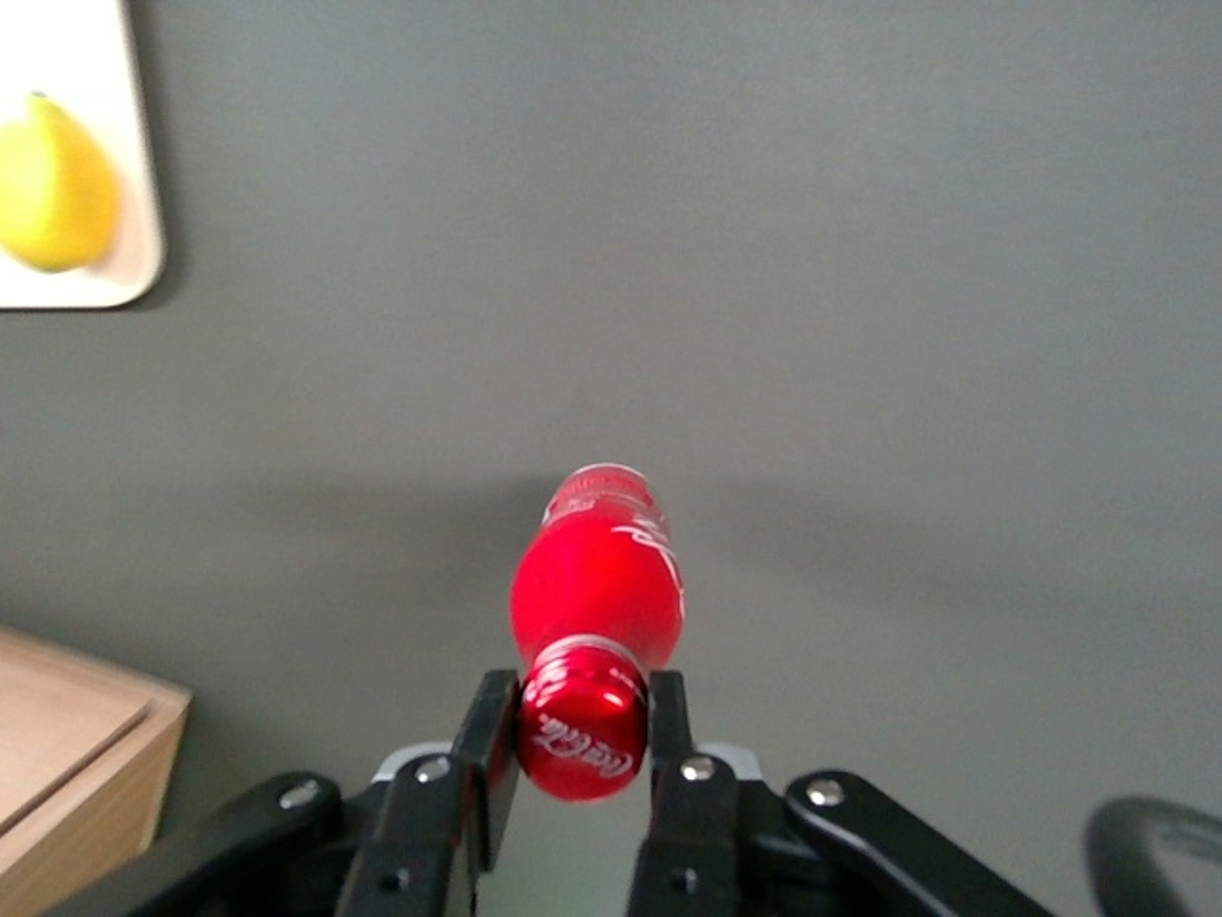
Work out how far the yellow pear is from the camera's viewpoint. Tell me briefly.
Approximately 14.0 inches.

